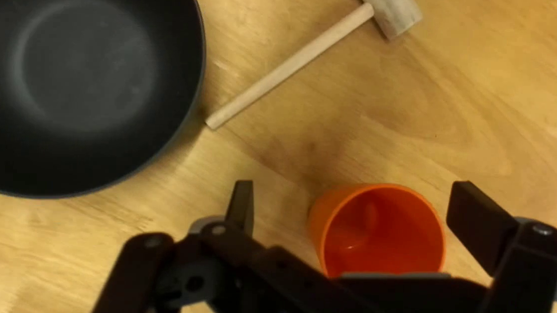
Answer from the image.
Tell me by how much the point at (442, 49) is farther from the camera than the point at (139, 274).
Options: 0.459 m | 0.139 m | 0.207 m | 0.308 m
0.207 m

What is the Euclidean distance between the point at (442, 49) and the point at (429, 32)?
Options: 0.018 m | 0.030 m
0.018 m

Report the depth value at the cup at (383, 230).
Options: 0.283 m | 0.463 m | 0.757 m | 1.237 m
0.283 m

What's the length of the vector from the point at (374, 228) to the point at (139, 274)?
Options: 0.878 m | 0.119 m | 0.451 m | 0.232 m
0.232 m

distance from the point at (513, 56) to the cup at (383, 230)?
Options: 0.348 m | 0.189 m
0.189 m

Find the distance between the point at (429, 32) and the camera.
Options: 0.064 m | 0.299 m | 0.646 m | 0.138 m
0.299 m

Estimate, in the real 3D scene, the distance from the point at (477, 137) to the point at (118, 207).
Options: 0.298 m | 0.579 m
0.298 m

